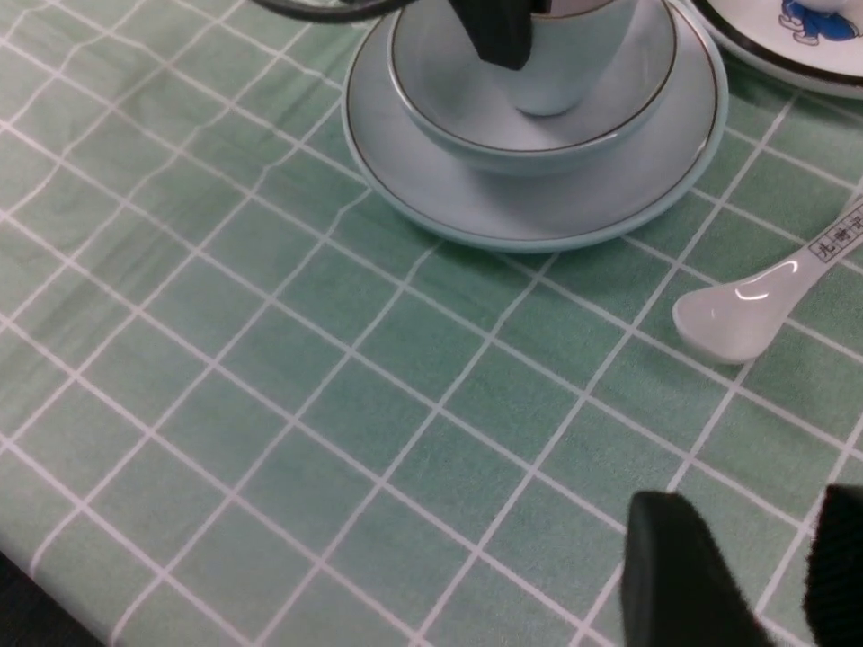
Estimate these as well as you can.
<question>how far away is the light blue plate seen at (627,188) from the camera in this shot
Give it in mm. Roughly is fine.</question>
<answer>372 mm</answer>
